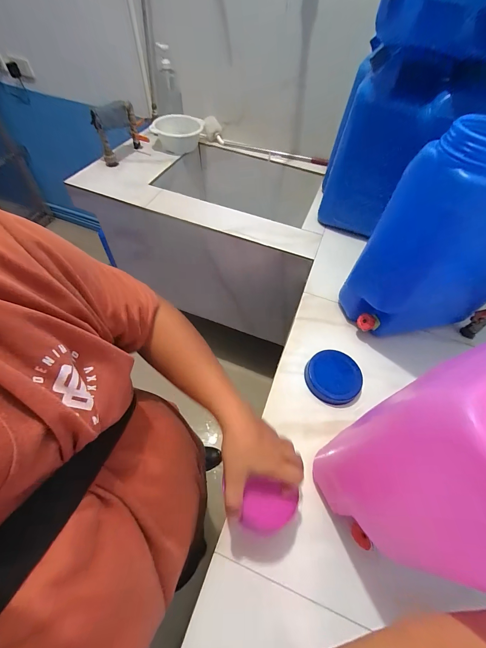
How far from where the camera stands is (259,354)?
51.22 inches

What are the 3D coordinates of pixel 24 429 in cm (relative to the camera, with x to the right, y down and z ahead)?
(-14.2, 6.9, 17.4)

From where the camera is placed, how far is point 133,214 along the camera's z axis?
99.5cm

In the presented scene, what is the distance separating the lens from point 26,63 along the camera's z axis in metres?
1.360

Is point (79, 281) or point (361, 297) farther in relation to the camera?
point (361, 297)

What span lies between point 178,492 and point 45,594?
9.19 inches

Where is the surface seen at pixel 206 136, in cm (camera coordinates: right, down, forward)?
(-15.8, -82.1, 119.4)

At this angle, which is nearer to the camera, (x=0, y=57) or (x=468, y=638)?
(x=468, y=638)

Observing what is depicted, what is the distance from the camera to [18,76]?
141.1 cm

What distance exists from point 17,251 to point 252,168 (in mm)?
1227

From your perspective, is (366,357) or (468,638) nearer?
(468,638)

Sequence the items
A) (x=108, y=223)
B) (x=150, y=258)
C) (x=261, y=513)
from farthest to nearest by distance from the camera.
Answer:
1. (x=150, y=258)
2. (x=108, y=223)
3. (x=261, y=513)

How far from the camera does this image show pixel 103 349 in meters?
0.254

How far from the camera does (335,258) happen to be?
3.053 ft

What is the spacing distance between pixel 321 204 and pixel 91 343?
0.899m

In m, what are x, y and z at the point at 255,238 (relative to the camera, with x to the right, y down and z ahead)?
(0.041, -0.271, 0.857)

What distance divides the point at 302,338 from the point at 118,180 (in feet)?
2.985

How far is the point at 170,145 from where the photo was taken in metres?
1.131

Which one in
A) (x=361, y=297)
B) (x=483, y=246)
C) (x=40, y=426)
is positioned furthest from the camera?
(x=361, y=297)

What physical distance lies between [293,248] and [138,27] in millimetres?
1097

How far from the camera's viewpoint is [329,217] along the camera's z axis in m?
0.911

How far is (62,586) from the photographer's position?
16.9cm

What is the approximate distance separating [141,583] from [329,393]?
0.445m
